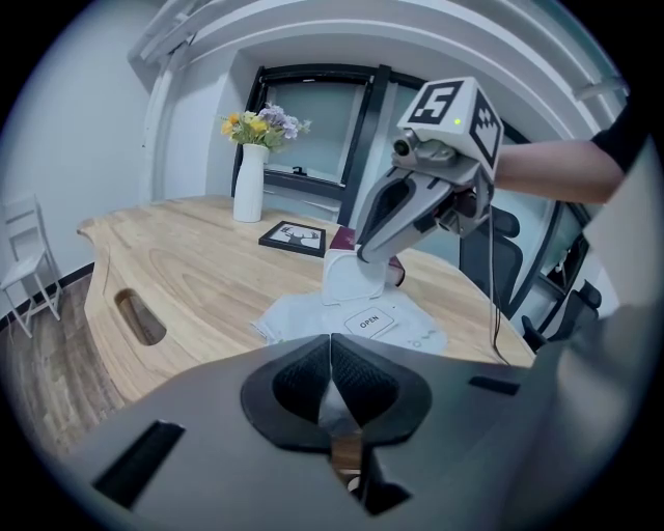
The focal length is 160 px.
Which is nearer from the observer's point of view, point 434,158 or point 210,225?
point 434,158

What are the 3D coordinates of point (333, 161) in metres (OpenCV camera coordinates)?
(0.026, -0.722, 1.013)

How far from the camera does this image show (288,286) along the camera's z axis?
23.1 cm

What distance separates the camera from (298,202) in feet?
3.464

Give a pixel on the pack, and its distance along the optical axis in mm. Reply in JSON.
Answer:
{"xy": [411, 334], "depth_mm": 132}

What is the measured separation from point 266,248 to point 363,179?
888 mm

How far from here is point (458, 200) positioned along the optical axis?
0.424ft

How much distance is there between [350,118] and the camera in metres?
0.847

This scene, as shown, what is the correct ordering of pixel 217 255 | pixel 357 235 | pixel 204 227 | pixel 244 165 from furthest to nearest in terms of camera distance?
pixel 244 165 → pixel 204 227 → pixel 217 255 → pixel 357 235

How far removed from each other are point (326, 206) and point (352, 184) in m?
0.230

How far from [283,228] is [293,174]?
0.722 meters

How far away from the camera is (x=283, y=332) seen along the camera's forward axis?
0.125 m

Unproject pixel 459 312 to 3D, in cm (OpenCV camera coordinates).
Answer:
(28.0, 11.2, 27.3)

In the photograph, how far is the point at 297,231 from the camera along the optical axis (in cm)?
45.0

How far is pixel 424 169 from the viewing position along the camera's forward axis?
12.1 cm

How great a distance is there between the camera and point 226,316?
152 millimetres

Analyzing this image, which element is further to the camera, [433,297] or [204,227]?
[204,227]

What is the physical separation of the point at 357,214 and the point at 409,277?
2.505ft
